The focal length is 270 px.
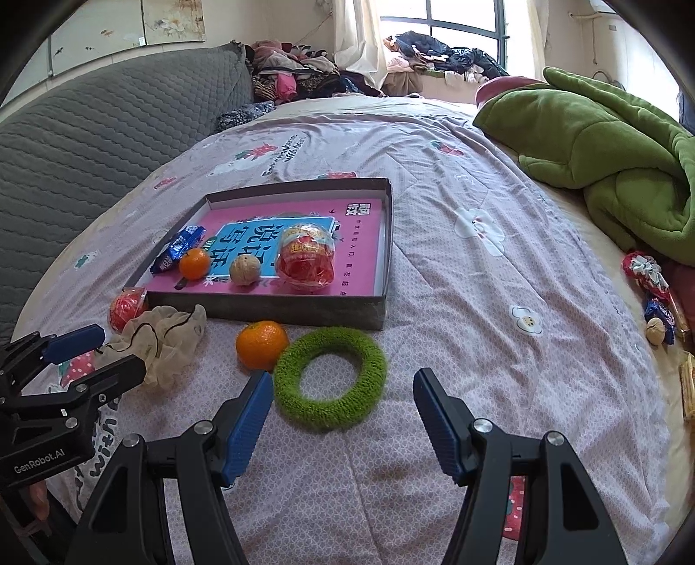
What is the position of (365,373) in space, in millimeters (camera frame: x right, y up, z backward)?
(13, -45, -161)

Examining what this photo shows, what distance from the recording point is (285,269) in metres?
0.215

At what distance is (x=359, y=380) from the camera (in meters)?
0.160

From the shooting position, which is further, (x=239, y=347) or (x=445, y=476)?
(x=239, y=347)

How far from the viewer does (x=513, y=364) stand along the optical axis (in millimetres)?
169

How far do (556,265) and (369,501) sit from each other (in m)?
0.293

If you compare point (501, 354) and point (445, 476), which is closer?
point (445, 476)

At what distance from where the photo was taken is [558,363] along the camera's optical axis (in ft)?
0.531

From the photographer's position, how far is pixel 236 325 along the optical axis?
0.722 ft

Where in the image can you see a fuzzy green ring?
(332, 378)

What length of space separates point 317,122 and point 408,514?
92.1 centimetres

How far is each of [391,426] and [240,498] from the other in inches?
4.32

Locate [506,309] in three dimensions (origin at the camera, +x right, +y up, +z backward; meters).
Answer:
(0.139, -0.007, -0.200)

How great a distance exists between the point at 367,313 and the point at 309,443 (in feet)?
0.329

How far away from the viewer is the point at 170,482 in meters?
0.125

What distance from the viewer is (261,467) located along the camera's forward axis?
139 millimetres

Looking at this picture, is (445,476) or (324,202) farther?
(324,202)

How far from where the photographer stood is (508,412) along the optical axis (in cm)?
14.5
